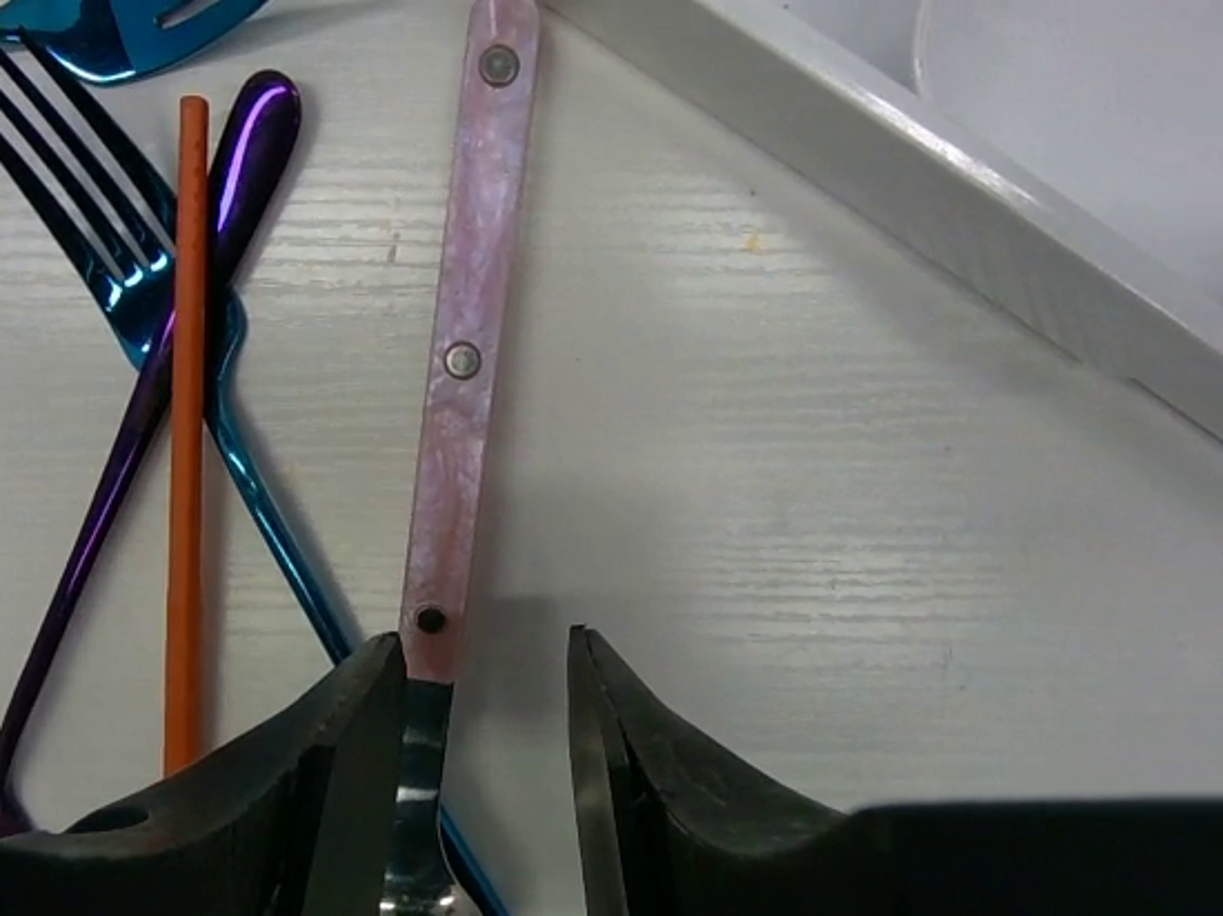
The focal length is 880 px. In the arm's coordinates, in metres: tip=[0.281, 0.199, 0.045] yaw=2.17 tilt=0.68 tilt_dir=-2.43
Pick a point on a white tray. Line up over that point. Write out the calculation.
White tray: at (781, 76)
Where the gripper would land: (499, 618)
Offset right in the image ≈ 0.042 m
Offset up in the image ≈ 0.085 m
Image right, in the arm's axes = (cos(yaw), sin(yaw)) = (cos(2.17), sin(2.17)) = (-0.564, 0.826)
Image up, in the arm's axes = (-sin(yaw), cos(yaw)) = (-0.826, -0.564)
Move = offset right × image right + offset up × image up = 0.042 × (-0.564, 0.826) + 0.085 × (-0.826, -0.564) = (-0.094, -0.013) m
New position = tip + move = (0.281, 0.199) + (-0.094, -0.013) = (0.187, 0.186) m
Length of the move = √((-0.094)² + (-0.013)²) = 0.095 m
Lined up before moving (within 0.02 m)? 0.095 ≥ 0.02, so no
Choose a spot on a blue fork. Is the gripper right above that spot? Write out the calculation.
Blue fork: at (98, 38)
Where the gripper would land: (499, 618)
Offset right in the image ≈ -0.065 m
Offset up in the image ≈ 0.103 m
Image right, in the arm's axes = (cos(yaw), sin(yaw)) = (cos(2.17), sin(2.17)) = (-0.564, 0.826)
Image up, in the arm's axes = (-sin(yaw), cos(yaw)) = (-0.826, -0.564)
Move = offset right × image right + offset up × image up = -0.065 × (-0.564, 0.826) + 0.103 × (-0.826, -0.564) = (-0.048, -0.112) m
New position = tip + move = (0.281, 0.199) + (-0.048, -0.112) = (0.233, 0.087) m
Length of the move = √((-0.048)² + (-0.112)²) = 0.122 m
Lined up (within 0.02 m)? 0.122 ≥ 0.02, so no
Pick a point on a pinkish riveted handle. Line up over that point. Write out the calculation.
Pinkish riveted handle: at (503, 34)
Where the gripper would land: (499, 618)
Offset right in the image ≈ 0.003 m
Offset up in the image ≈ 0.101 m
Image right, in the arm's axes = (cos(yaw), sin(yaw)) = (cos(2.17), sin(2.17)) = (-0.564, 0.826)
Image up, in the arm's axes = (-sin(yaw), cos(yaw)) = (-0.826, -0.564)
Move = offset right × image right + offset up × image up = 0.003 × (-0.564, 0.826) + 0.101 × (-0.826, -0.564) = (-0.085, -0.054) m
New position = tip + move = (0.281, 0.199) + (-0.085, -0.054) = (0.196, 0.145) m
Length of the move = √((-0.085)² + (-0.054)²) = 0.101 m
Lined up before moving (within 0.02 m)? 0.101 ≥ 0.02, so no
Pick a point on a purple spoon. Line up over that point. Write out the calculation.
Purple spoon: at (261, 127)
Where the gripper would land: (499, 618)
Offset right in the image ≈ -0.038 m
Offset up in the image ≈ 0.088 m
Image right, in the arm's axes = (cos(yaw), sin(yaw)) = (cos(2.17), sin(2.17)) = (-0.564, 0.826)
Image up, in the arm's axes = (-sin(yaw), cos(yaw)) = (-0.826, -0.564)
Move = offset right × image right + offset up × image up = -0.038 × (-0.564, 0.826) + 0.088 × (-0.826, -0.564) = (-0.051, -0.081) m
New position = tip + move = (0.281, 0.199) + (-0.051, -0.081) = (0.230, 0.118) m
Length of the move = √((-0.051)² + (-0.081)²) = 0.096 m
Lined up before moving (within 0.02 m)? 0.096 ≥ 0.02, so no
